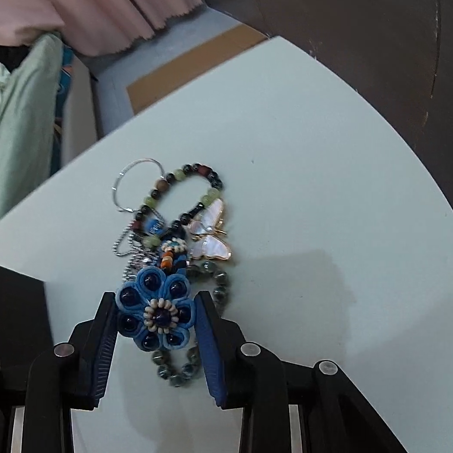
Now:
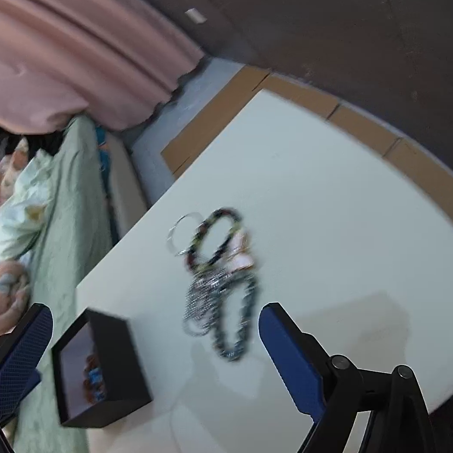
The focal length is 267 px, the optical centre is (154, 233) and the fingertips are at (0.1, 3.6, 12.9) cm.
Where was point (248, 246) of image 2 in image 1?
[225, 227]
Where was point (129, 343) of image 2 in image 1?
[44, 313]
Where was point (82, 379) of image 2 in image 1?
out of view
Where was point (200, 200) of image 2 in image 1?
[161, 147]
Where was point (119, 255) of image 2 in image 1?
[51, 195]
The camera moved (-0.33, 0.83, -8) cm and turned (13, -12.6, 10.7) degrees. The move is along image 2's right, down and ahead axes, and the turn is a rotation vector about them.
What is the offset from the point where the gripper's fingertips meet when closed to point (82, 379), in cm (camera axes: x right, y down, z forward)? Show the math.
In image 1: out of view, so can't triangulate
Depth ≈ 30.2 cm
Right of the camera ≈ -9.4 cm
Down from the camera ≈ 19.2 cm
From the fingertips = (right, down, depth) - fingertips = (-9.4, 19.2, 30.2) - (0.1, 3.6, 12.9) = (-9.5, 15.6, 17.3) cm
Between the fingers? no
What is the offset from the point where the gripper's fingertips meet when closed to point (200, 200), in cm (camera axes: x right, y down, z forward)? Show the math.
In image 1: (161, 147)
Lens distortion: small
Without the rotation = (161, 147) rotated by (-13, 12.6, -10.7) degrees = (209, 204)
Shift in x = 209 - 200 = 9 px, too small to triangulate
Depth ≈ 30.4 cm
Right of the camera ≈ 5.4 cm
Down from the camera ≈ -3.7 cm
From the fingertips = (right, down, depth) - fingertips = (5.4, -3.7, 30.4) - (0.1, 3.6, 12.9) = (5.3, -7.3, 17.5) cm
Between the fingers? no
